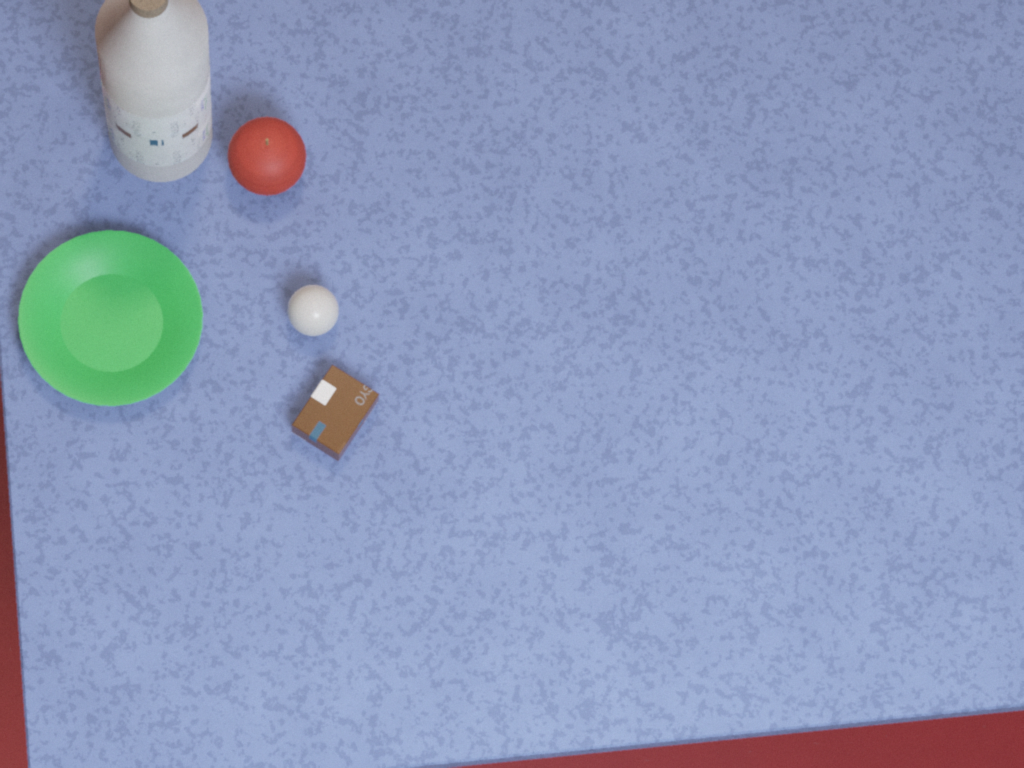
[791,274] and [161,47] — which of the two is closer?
[161,47]

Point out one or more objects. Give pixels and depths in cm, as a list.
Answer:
- ball (313, 310): 248.3 cm
- box (335, 412): 247.9 cm

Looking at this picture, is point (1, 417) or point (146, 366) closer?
point (146, 366)

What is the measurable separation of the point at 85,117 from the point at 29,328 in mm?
198

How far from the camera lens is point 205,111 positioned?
245.5 cm

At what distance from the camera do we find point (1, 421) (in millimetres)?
3355

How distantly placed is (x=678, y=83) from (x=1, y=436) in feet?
3.546

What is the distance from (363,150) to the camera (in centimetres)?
256.9

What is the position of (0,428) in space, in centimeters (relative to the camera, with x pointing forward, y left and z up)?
(335.3, 57.4, -5.0)

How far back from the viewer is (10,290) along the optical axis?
251.0 cm

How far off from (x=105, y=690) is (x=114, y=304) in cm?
32.6

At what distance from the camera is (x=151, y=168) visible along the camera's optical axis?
2.514 metres

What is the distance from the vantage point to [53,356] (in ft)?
8.157

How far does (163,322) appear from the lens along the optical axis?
250.9cm

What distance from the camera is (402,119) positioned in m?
2.579

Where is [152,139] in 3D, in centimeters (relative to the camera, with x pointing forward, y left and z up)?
(244.4, 29.4, 20.0)

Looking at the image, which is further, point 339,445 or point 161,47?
point 339,445

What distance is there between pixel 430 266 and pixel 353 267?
2.58 inches
